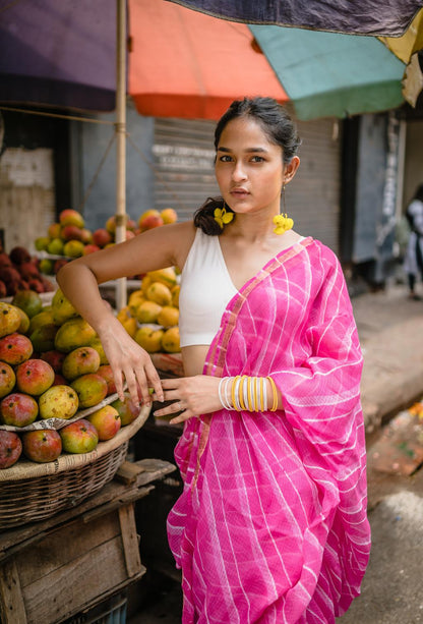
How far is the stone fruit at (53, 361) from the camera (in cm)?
212.7
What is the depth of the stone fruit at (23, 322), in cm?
223.6
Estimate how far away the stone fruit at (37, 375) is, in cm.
193.6
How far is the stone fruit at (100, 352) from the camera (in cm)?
223.2
